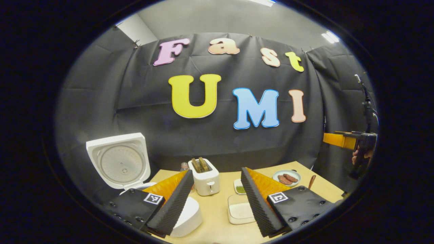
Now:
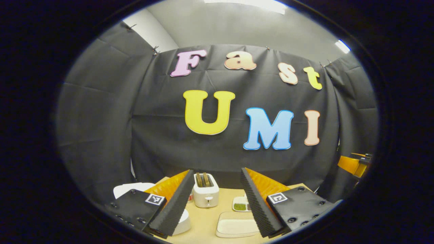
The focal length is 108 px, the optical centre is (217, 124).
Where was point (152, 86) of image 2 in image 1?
[134, 79]
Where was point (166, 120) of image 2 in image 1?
[152, 110]
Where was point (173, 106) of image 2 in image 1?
[159, 94]
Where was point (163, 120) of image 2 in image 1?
[148, 110]
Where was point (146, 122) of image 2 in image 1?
[133, 115]
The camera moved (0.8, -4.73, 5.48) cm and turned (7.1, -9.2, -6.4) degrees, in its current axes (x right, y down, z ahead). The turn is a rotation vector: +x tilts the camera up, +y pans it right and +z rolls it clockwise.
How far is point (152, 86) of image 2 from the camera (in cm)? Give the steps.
In image 1: (134, 79)
Lens distortion: too large to triangulate
Estimated depth ≈ 73.1 cm
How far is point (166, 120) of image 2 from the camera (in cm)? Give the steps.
In image 1: (152, 110)
Lens distortion: too large to triangulate
Estimated depth ≈ 71.0 cm
